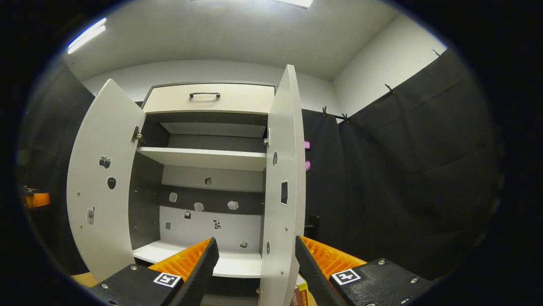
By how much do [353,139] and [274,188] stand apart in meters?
1.033

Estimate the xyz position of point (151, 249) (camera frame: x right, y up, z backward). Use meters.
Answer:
(-0.504, -0.460, -0.417)

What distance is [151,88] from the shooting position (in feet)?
1.723

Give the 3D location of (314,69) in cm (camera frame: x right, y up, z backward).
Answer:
(71.6, 149.3, -216.6)

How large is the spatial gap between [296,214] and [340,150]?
1.095m

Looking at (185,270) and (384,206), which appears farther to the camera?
(384,206)

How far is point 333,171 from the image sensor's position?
3.603 feet

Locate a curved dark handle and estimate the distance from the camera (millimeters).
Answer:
(204, 93), 536 millimeters

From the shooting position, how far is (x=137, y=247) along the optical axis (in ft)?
1.190

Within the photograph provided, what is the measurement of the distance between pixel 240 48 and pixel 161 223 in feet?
8.039

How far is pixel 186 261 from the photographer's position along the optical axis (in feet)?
0.268

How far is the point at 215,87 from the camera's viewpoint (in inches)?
22.42

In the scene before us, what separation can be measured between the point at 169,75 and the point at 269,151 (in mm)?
2209

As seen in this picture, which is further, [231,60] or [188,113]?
[231,60]

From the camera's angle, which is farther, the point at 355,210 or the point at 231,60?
the point at 231,60

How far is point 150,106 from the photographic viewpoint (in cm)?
49.0

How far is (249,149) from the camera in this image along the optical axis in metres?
0.796

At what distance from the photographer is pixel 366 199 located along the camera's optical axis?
0.874 meters
